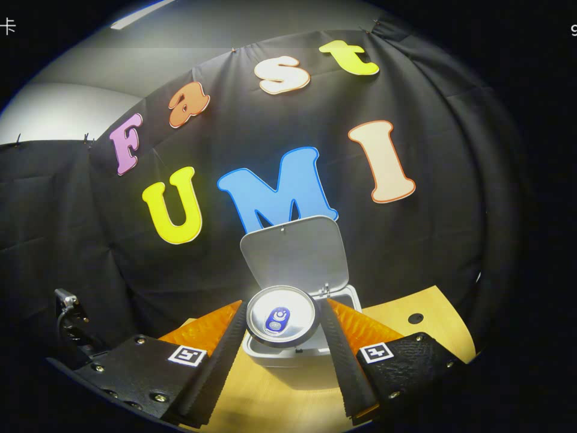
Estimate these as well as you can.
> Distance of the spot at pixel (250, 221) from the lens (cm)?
62.8 cm
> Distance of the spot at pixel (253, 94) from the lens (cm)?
54.0 cm
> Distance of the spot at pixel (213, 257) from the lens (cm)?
66.9 cm
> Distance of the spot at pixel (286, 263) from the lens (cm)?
35.5 cm
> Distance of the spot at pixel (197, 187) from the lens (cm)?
62.1 cm
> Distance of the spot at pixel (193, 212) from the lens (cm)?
63.2 cm
